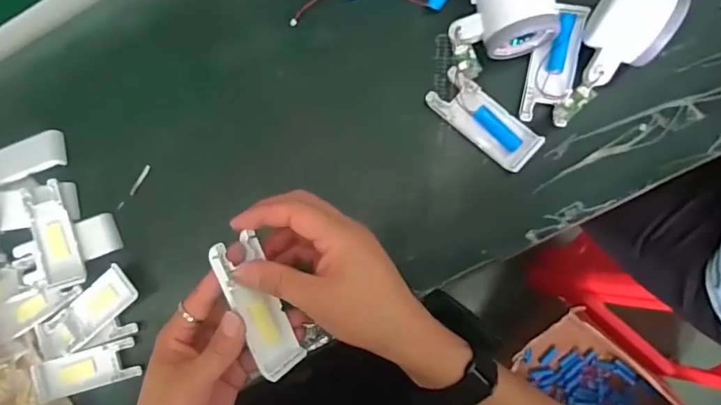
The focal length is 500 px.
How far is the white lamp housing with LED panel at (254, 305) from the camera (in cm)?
35.3
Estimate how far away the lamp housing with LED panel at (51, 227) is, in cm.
48.5
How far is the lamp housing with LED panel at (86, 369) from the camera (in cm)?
49.0
